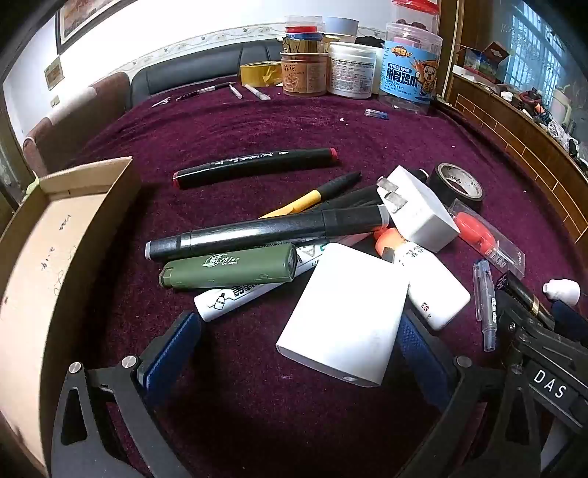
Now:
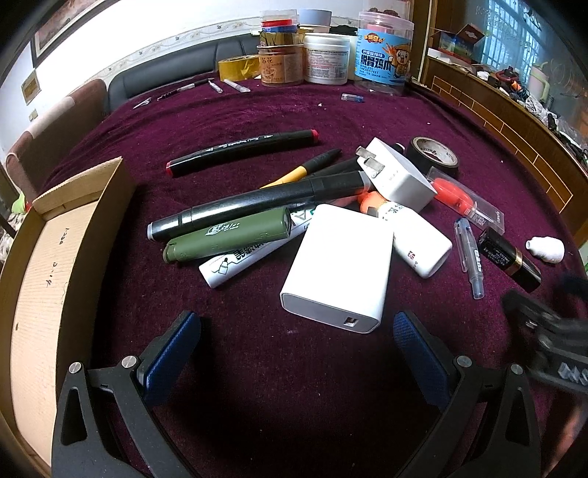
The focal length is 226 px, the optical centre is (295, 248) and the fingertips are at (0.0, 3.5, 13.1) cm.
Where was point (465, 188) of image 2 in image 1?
[488, 225]
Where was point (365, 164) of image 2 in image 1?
[386, 198]
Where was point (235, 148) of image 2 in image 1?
[246, 164]
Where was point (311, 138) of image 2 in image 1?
[330, 157]
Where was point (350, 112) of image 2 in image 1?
[372, 129]
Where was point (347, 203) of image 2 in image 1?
[362, 238]
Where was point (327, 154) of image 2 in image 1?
[345, 178]
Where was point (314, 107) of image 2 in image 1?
[335, 122]
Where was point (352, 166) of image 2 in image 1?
[371, 196]
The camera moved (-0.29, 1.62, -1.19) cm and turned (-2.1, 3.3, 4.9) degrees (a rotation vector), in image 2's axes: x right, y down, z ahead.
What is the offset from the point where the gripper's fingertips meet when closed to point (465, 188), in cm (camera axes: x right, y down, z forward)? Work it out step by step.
Match in image 1: (488, 225)
Lens distortion: too large to triangulate
Depth by eye: about 15.6 cm
Right of the camera: about 15.3 cm
Down from the camera: about -5.4 cm
Offset = (right, down, depth) - fingertips = (15.3, -5.4, 15.6) - (0.0, 3.5, 13.1) = (15.3, -8.9, 2.5) cm
If I closed now, would that point be between the fingertips? no
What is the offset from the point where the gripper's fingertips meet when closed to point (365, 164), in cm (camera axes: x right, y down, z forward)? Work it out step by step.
Match in image 1: (386, 198)
Lens distortion: too large to triangulate
Depth by eye: about 13.9 cm
Right of the camera: about 4.7 cm
Down from the camera: about -5.7 cm
Offset = (right, down, depth) - fingertips = (4.7, -5.7, 13.9) - (0.0, 3.5, 13.1) = (4.7, -9.2, 0.8) cm
If I closed now, would that point be between the fingertips? no
